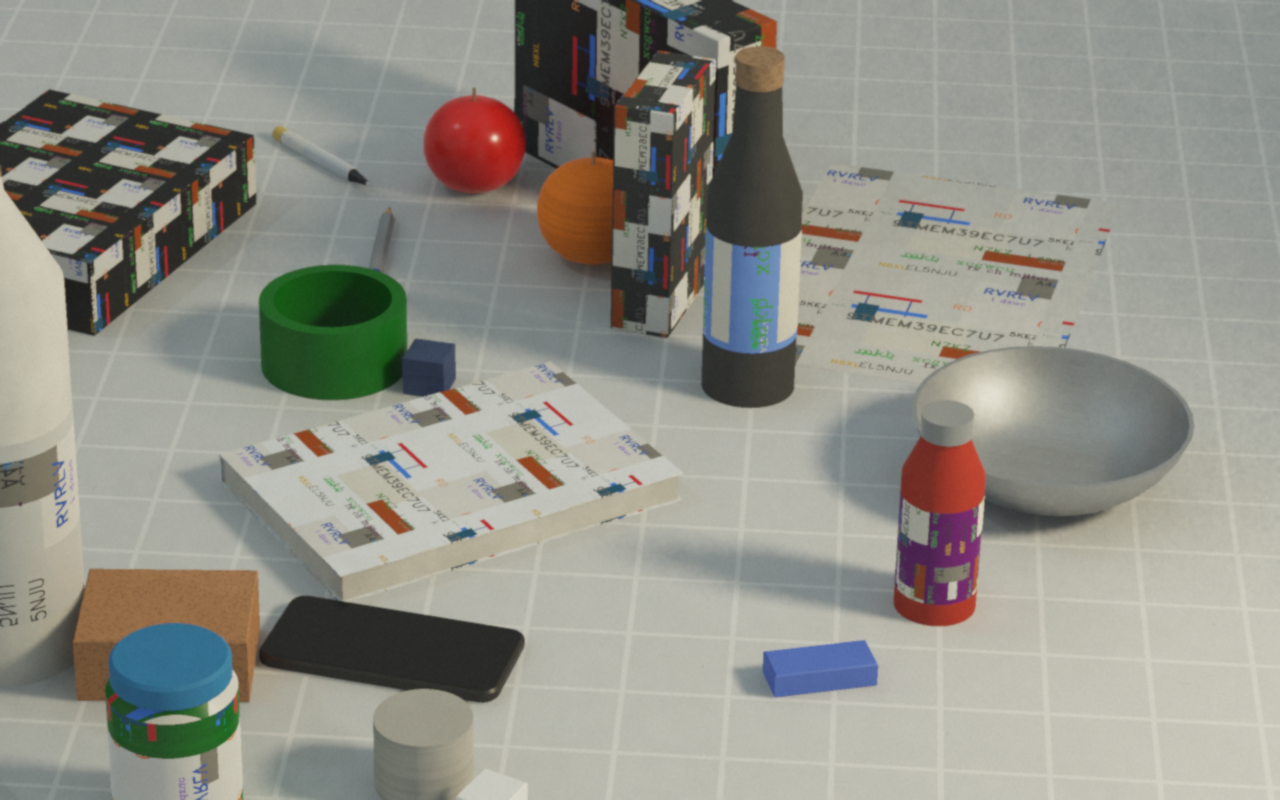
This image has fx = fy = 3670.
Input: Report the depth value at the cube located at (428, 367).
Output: About 2.33 m.
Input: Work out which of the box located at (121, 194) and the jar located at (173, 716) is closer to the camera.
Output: The jar.
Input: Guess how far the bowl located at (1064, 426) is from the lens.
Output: About 2.30 m.
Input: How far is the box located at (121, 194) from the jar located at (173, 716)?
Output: About 0.66 m.
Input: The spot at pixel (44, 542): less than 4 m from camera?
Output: Yes.
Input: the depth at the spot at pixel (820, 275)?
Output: About 2.49 m.
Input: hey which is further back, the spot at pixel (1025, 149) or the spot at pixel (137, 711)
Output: The spot at pixel (1025, 149).
